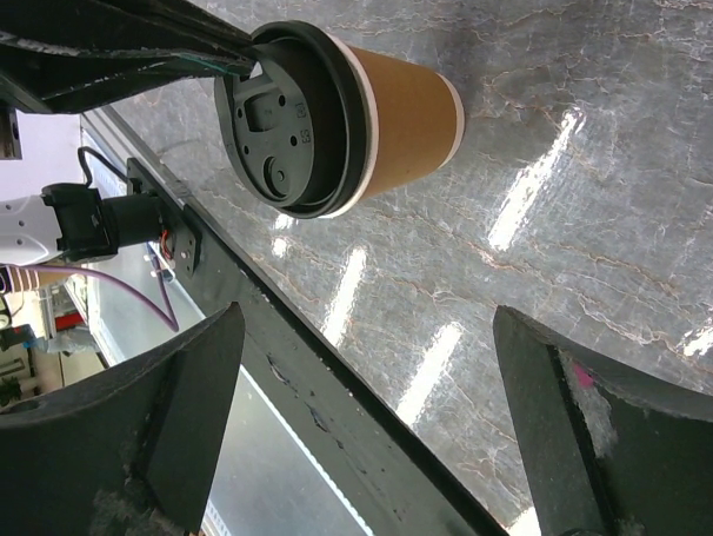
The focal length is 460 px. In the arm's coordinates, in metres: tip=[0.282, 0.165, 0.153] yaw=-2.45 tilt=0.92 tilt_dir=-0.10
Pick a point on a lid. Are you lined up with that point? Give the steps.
Lid: pixel (291, 117)
Where the gripper would land, going straight down: (548, 241)
Error right in the image ≈ -0.064 m
Error up in the image ≈ 0.065 m
Image right, in the arm's axes = (cos(yaw), sin(yaw)) = (cos(-2.45), sin(-2.45)) = (-0.770, -0.638)
Image up, in the arm's axes = (-sin(yaw), cos(yaw)) = (0.638, -0.770)
Move = error right · image right + error up · image up = -0.064 · (-0.770, -0.638) + 0.065 · (0.638, -0.770) = (0.091, -0.009) m
Goal = tip + move = (0.282, 0.165) + (0.091, -0.009) = (0.373, 0.156) m
Length of the move = √(0.091² + (-0.009)²) = 0.091 m
Lined up (within 0.02 m)? 0.091 ≥ 0.02, so no
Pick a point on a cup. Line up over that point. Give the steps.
Cup: pixel (333, 124)
Where the gripper would land, going straight down: (548, 241)
Error right in the image ≈ -0.051 m
Error up in the image ≈ 0.062 m
Image right, in the arm's axes = (cos(yaw), sin(yaw)) = (cos(-2.45), sin(-2.45)) = (-0.770, -0.638)
Image up, in the arm's axes = (-sin(yaw), cos(yaw)) = (0.638, -0.770)
Move = error right · image right + error up · image up = -0.051 · (-0.770, -0.638) + 0.062 · (0.638, -0.770) = (0.079, -0.015) m
Goal = tip + move = (0.282, 0.165) + (0.079, -0.015) = (0.361, 0.150) m
Length of the move = √(0.079² + (-0.015)²) = 0.080 m
Lined up before the move (within 0.02 m)? 0.080 ≥ 0.02, so no
